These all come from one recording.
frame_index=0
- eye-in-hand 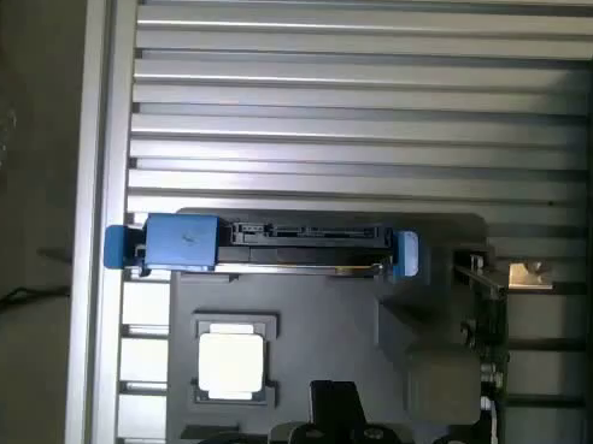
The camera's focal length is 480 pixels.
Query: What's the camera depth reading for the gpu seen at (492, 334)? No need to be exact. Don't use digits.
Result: Twenty-six centimetres
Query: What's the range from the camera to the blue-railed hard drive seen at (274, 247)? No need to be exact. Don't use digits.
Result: Eighteen centimetres
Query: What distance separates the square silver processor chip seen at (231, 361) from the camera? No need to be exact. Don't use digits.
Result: Thirty-one centimetres
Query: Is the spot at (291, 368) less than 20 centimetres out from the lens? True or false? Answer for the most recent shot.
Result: False
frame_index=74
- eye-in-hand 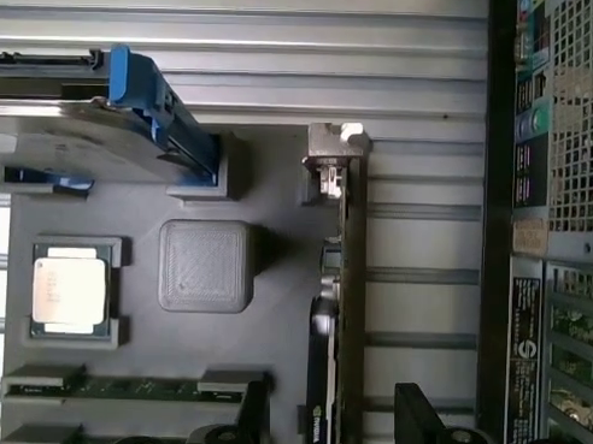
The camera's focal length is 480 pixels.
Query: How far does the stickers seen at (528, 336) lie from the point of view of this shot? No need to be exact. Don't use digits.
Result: Twenty-seven centimetres
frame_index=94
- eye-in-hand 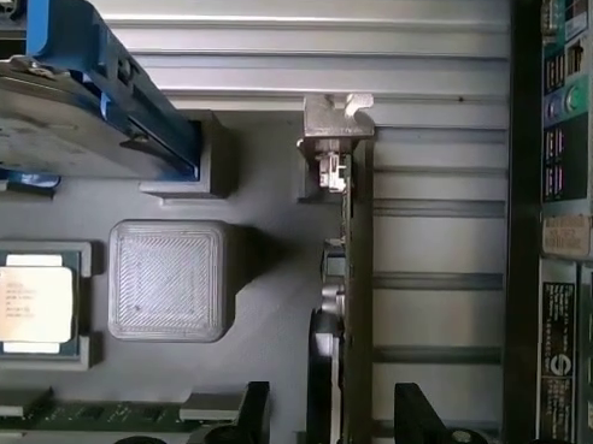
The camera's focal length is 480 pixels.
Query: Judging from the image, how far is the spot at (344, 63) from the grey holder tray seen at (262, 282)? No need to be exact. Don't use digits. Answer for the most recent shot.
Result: Thirteen centimetres
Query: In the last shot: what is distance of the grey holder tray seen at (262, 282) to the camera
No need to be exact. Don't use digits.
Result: Twenty-five centimetres
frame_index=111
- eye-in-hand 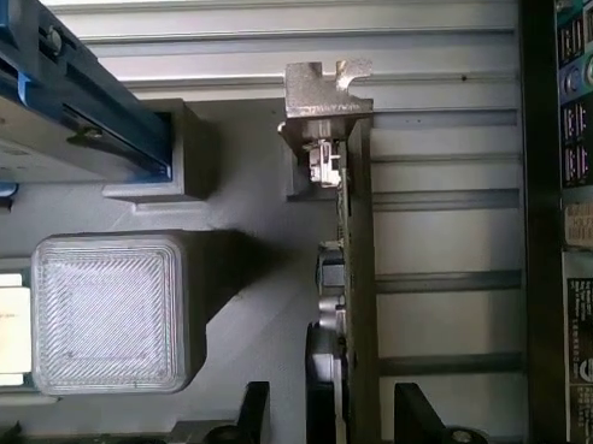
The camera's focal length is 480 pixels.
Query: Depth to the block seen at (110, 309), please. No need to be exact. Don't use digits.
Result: Eight centimetres
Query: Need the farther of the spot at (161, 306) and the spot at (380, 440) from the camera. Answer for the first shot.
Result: The spot at (161, 306)
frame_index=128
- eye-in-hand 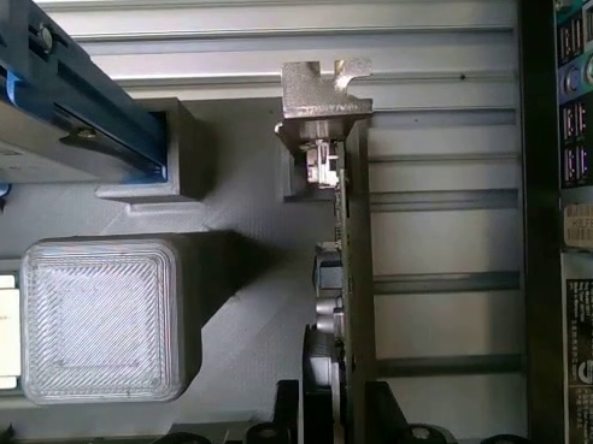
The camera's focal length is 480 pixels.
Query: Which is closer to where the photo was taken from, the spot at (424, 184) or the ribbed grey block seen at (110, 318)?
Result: The ribbed grey block seen at (110, 318)
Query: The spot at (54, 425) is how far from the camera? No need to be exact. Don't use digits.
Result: Twenty-one centimetres
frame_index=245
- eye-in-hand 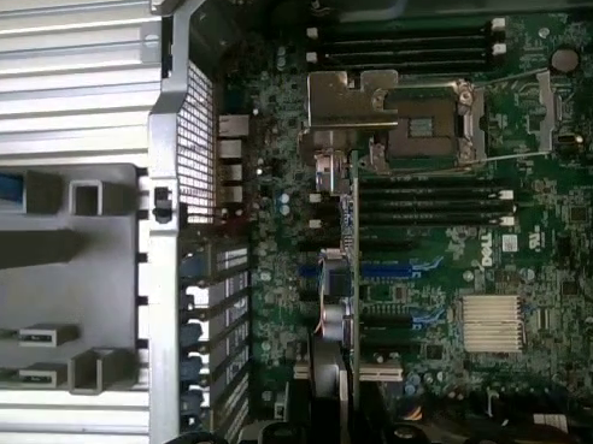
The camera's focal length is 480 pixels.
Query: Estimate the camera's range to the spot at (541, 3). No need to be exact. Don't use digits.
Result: Thirty-seven centimetres
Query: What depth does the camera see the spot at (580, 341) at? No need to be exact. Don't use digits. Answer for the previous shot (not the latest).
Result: Twenty centimetres
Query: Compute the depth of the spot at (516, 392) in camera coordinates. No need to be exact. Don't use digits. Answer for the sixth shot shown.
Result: Thirty-eight centimetres
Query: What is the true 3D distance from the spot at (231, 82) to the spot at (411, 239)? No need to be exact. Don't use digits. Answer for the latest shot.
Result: Twenty centimetres
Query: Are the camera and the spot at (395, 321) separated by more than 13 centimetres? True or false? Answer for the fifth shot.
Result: True
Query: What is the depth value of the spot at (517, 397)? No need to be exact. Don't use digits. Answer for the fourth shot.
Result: Twenty-two centimetres
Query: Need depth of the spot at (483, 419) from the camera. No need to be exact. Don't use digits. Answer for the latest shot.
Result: Thirty-seven centimetres
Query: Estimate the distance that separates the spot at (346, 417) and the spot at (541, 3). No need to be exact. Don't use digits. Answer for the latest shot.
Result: Thirty-seven centimetres
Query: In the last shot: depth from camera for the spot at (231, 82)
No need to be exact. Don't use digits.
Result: Forty centimetres
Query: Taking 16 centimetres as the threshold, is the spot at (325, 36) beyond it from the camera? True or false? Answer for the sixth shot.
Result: True
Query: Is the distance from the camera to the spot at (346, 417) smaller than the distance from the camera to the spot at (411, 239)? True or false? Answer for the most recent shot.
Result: True
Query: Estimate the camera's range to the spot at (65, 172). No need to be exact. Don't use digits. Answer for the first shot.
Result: One hundred twenty-one centimetres
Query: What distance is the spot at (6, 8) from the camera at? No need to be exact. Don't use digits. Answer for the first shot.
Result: One hundred twenty-three centimetres
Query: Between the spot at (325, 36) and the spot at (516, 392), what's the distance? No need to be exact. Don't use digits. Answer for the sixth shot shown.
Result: Thirty-three centimetres
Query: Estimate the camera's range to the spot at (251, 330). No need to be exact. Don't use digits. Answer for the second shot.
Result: Twenty-eight centimetres
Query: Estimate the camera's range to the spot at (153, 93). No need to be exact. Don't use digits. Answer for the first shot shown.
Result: Thirty-four centimetres
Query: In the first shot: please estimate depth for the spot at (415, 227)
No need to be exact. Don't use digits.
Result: Thirty-two centimetres
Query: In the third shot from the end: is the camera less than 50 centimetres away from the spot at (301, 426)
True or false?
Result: True
